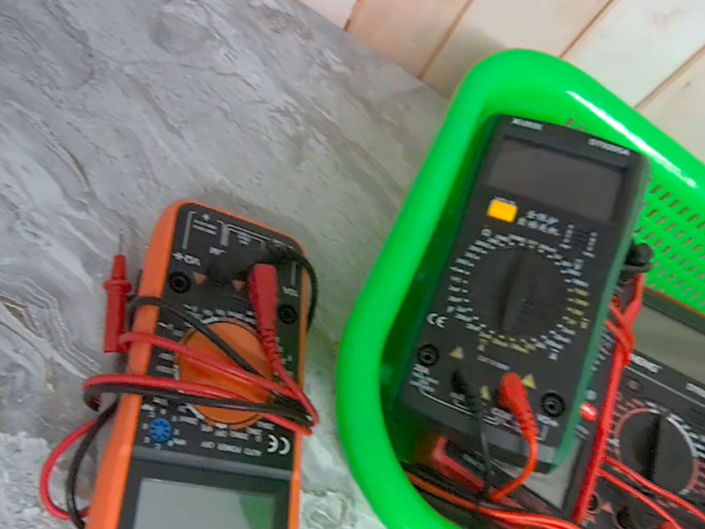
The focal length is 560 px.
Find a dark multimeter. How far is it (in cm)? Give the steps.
Pixel: (516, 309)
Opposite edges: (444, 265), (606, 313)
Apparent size = sqrt((606 - 444)**2 + (313 - 265)**2) = 169 px
Real size ~ 7.4 cm
Depth = focal length * real size / apparent size = 560 * 7.4 / 169 = 24.5 cm
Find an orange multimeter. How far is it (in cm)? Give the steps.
Pixel: (198, 480)
Opposite edges: (116, 411), (285, 426)
Apparent size = sqrt((285 - 116)**2 + (426 - 411)**2) = 170 px
Real size ~ 6.8 cm
Depth = focal length * real size / apparent size = 560 * 6.8 / 170 = 22.4 cm
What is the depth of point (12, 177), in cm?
27.9
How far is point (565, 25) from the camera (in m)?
0.367
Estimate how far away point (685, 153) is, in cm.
32.3
